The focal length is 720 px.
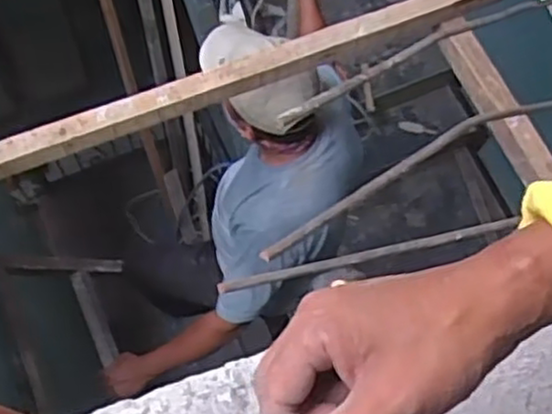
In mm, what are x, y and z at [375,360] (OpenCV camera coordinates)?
(44, 68, 337)

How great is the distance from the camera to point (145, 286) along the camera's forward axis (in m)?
1.83

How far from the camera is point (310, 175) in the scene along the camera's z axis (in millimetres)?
1444

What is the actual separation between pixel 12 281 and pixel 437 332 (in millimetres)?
1367

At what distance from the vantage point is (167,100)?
3.688 ft

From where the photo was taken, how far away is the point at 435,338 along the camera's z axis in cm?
33.2

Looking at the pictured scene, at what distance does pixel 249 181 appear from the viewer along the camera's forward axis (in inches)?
60.44

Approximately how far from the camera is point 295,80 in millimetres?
1259

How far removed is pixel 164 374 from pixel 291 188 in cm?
57.4

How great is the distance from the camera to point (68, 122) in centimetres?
109.5

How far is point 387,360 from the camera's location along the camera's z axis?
335 millimetres

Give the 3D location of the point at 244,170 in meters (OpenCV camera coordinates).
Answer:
(-0.073, -0.083, 1.596)

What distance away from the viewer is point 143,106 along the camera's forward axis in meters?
1.11

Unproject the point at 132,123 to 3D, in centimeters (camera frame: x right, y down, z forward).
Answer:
(-23.0, -13.4, 113.6)
